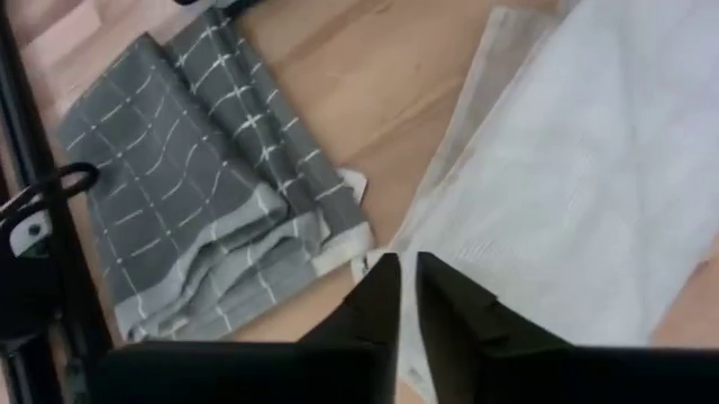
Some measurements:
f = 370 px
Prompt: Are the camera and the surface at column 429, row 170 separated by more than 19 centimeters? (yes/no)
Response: yes

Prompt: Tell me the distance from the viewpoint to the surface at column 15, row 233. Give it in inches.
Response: 11.4

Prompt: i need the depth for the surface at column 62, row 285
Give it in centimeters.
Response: 27.5

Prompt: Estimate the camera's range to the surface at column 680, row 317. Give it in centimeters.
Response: 19.4

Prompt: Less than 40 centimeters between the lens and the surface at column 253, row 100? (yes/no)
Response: yes

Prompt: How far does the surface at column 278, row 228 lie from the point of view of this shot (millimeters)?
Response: 226

